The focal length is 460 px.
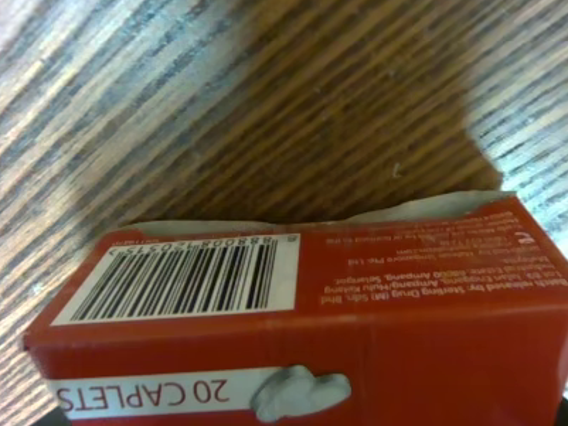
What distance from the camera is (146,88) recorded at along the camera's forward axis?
7.3cm

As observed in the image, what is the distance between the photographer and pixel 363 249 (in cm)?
6.5

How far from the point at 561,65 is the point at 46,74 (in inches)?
3.14

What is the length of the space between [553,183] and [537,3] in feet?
0.101

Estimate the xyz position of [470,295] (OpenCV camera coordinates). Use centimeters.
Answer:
(2.2, 1.0, 5.3)

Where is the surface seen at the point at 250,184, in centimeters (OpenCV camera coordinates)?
(-0.6, -0.5, 8.0)

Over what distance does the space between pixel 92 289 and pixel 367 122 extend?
48 mm

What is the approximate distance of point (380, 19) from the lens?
6.6cm

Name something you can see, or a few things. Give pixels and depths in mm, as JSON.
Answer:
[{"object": "red box", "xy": [322, 333], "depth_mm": 53}]

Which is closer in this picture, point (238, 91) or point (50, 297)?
point (238, 91)

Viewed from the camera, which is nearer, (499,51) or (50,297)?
(499,51)

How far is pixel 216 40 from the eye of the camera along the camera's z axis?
0.069 meters

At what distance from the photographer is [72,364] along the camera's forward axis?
5.7cm

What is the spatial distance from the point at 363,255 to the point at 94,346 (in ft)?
0.116

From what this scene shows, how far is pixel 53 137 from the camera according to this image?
7.8 cm

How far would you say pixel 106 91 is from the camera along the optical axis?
7.3 cm

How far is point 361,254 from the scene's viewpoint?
0.210ft
